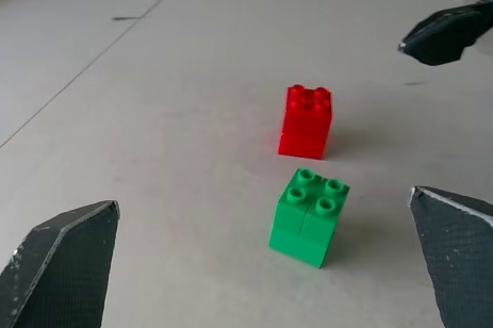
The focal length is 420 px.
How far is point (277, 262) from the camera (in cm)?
23.4
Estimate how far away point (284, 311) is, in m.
0.213
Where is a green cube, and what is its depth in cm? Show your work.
Location: (310, 203)
Edges: (291, 256), (320, 177)
Span in the image = sqrt((320 - 291)^2 + (256 - 177)^2) = 84 px
Actual span ≈ 4.7 cm
Depth = focal length * actual span / span in the image = 420 * 4.7 / 84 = 23.5 cm
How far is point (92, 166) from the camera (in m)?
0.287
